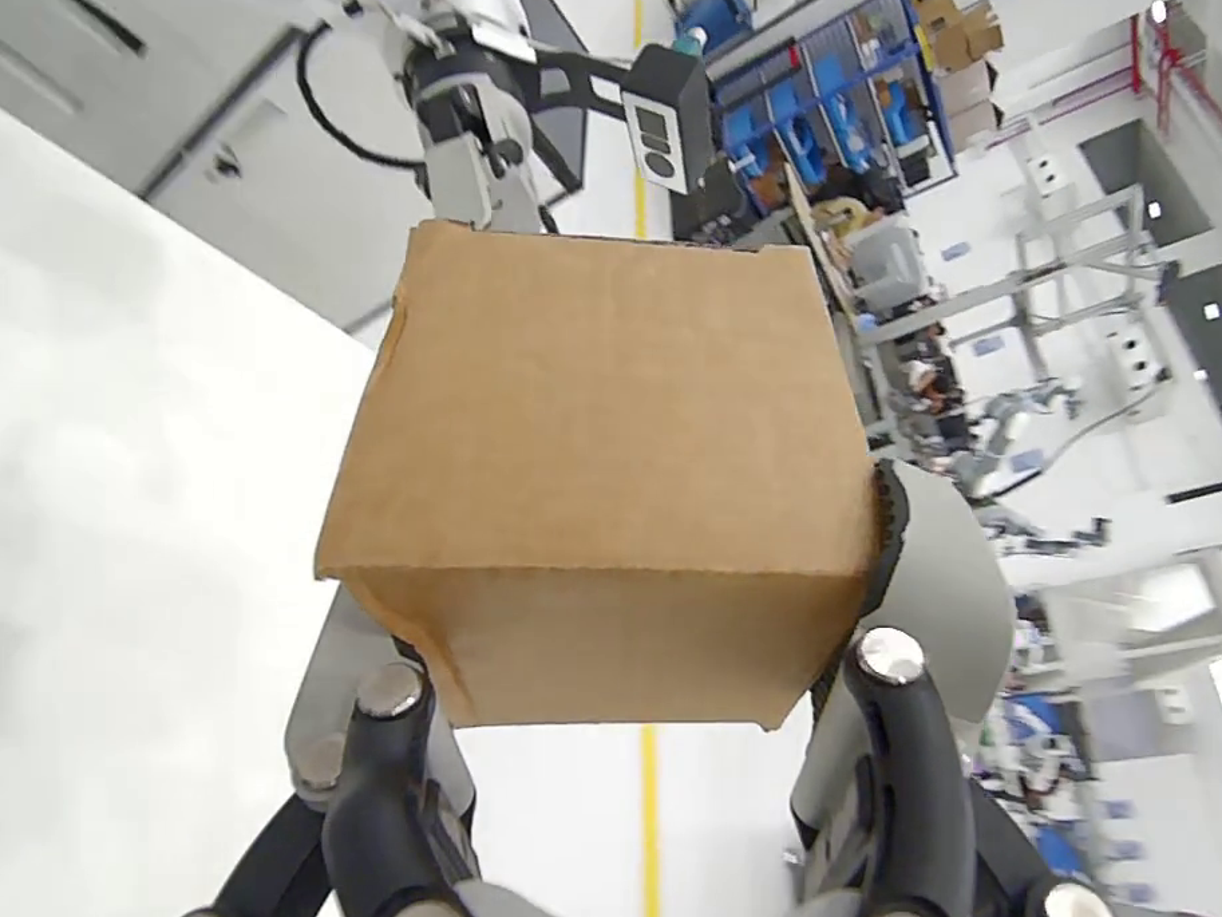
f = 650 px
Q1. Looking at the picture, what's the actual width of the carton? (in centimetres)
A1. 7.9

